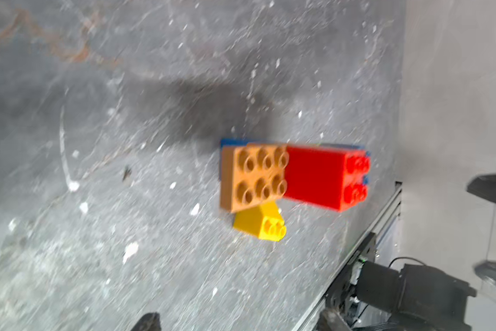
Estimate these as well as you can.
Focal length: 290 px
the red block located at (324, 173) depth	163 mm
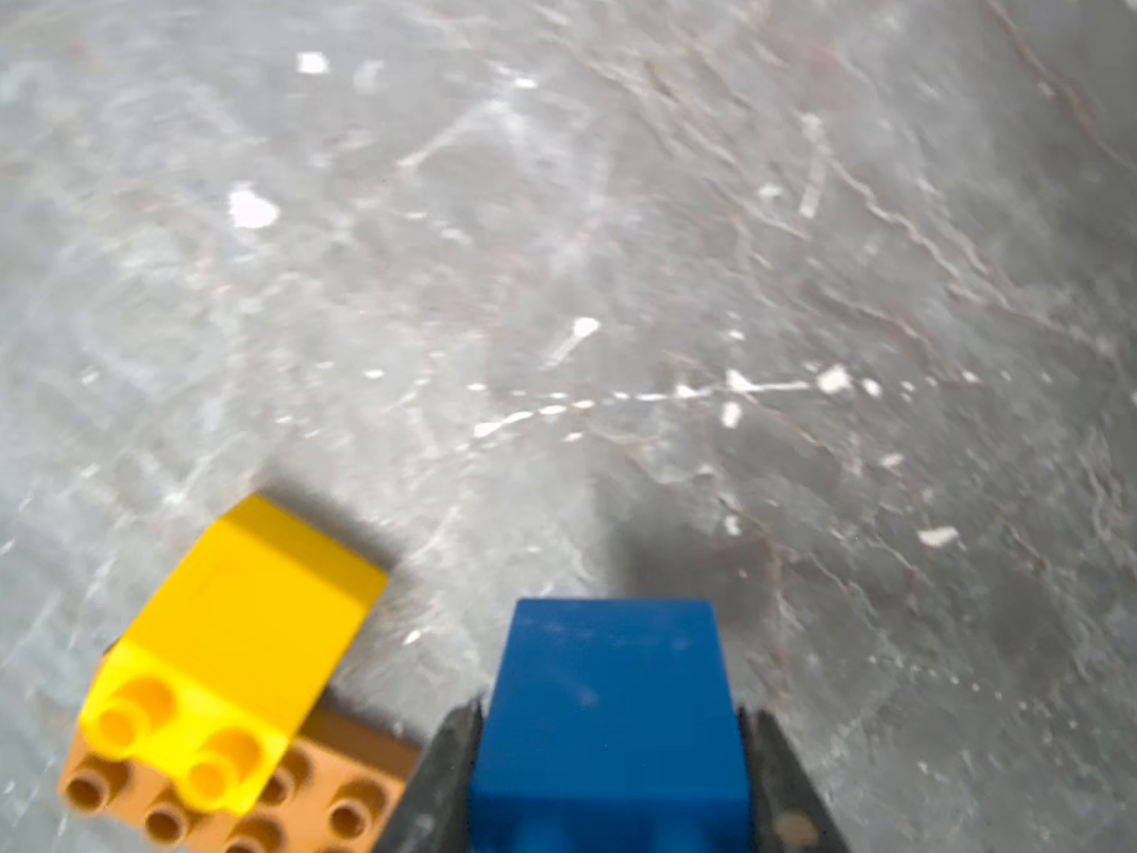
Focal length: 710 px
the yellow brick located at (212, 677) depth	118 mm
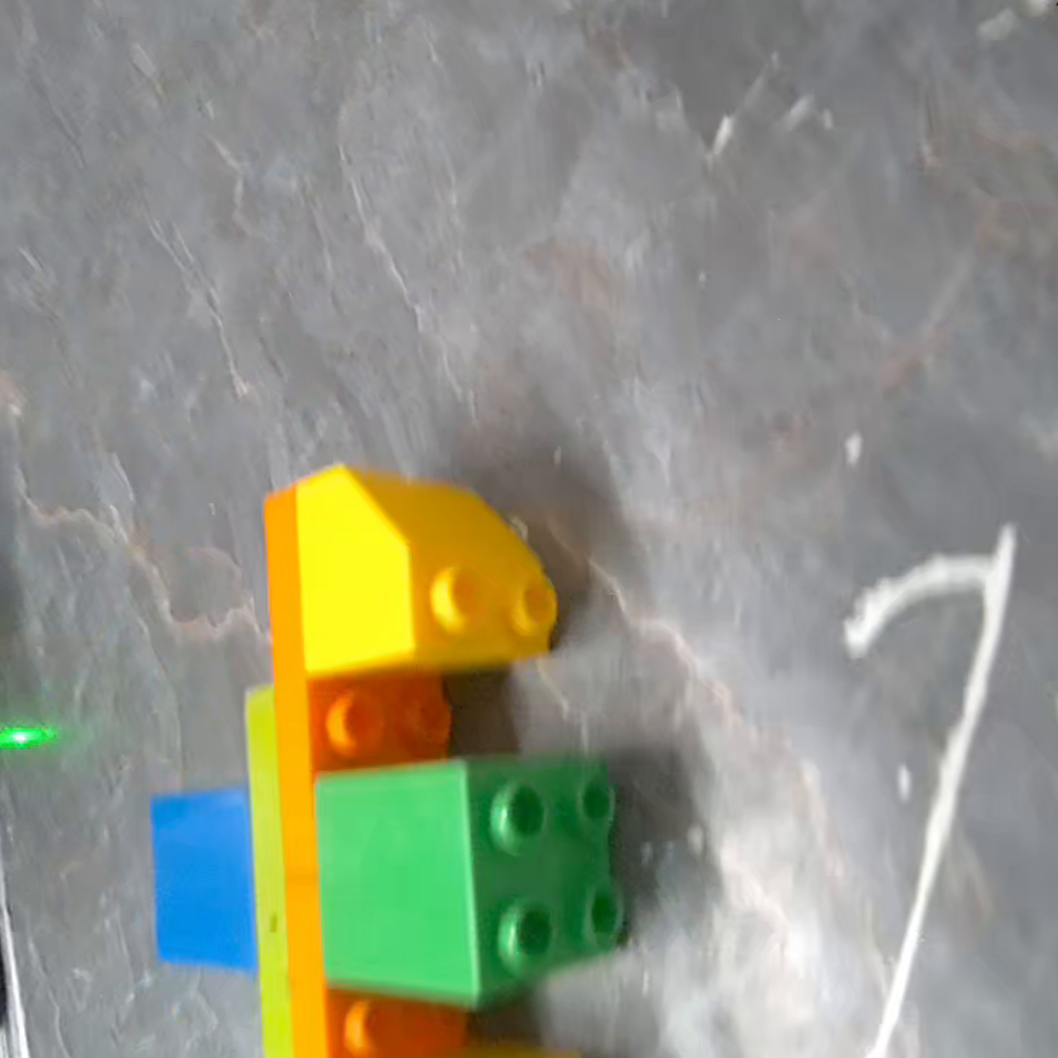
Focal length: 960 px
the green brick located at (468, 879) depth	138 mm
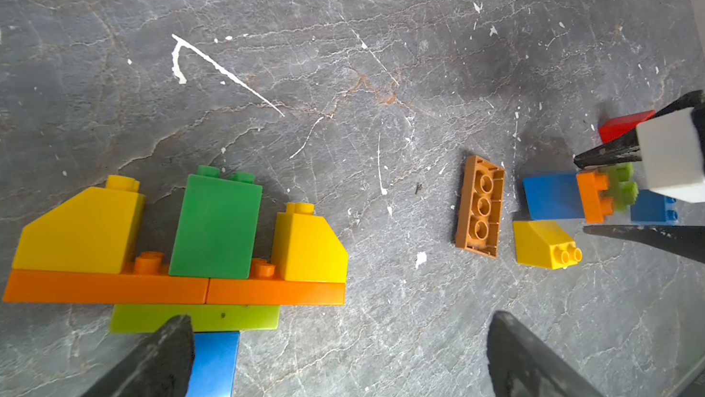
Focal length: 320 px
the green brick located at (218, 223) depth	135 mm
